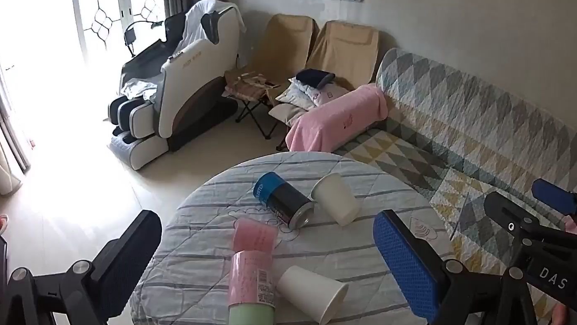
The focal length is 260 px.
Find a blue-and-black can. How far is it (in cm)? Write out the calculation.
Position in the image: (284, 201)
Endpoints: (272, 212), (292, 186)
Size in the image = sqrt((292 - 272)**2 + (212 - 186)**2) = 33 px
Actual size ~ 6.0 cm
Depth = focal length * actual size / size in the image = 260 * 6.0 / 33 = 47.3 cm
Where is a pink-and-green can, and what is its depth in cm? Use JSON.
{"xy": [251, 297], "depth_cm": 29.1}
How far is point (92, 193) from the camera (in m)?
1.546
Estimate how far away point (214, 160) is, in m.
1.852
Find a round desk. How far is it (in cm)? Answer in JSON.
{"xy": [355, 260], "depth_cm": 39.1}
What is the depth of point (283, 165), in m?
0.620
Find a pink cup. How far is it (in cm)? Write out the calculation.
Position in the image: (253, 235)
Endpoints: (233, 233), (277, 237)
Size in the image = sqrt((277 - 233)**2 + (237 - 233)**2) = 44 px
Actual size ~ 7.1 cm
Depth = focal length * actual size / size in the image = 260 * 7.1 / 44 = 42.0 cm
